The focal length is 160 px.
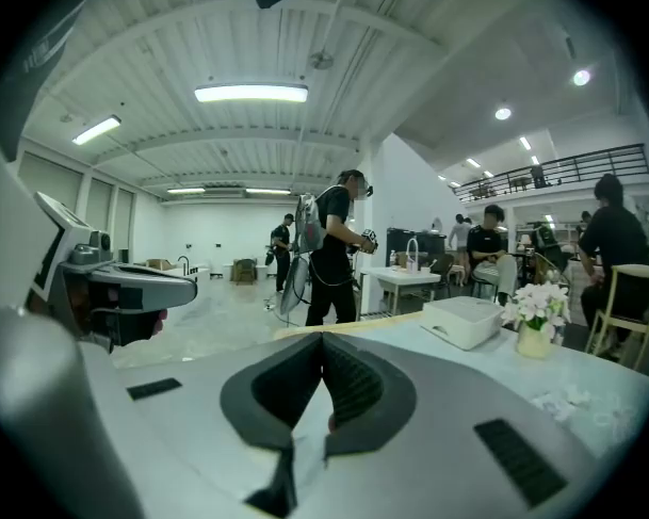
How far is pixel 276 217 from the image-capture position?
15.812 ft

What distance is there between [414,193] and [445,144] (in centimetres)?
510.6

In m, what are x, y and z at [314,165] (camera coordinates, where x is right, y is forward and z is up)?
(-0.214, 3.342, 2.131)

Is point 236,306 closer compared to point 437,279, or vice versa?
point 437,279

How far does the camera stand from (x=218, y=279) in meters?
4.32

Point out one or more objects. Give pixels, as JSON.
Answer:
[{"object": "scraps", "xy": [573, 398]}]

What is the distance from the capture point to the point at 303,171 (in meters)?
3.59

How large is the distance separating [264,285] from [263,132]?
3.40 metres

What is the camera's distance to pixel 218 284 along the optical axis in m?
3.85

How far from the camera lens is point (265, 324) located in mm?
1957

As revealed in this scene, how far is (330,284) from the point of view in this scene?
105.4 cm

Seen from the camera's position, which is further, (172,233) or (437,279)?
(172,233)

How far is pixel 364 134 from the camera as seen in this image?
207.4cm

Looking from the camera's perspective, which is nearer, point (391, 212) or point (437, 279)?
point (437, 279)

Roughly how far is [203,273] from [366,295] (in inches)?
110.26

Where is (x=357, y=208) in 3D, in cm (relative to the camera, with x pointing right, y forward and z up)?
(61.7, 288.8, 95.2)

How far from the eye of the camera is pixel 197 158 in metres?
2.50

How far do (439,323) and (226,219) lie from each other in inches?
213.83
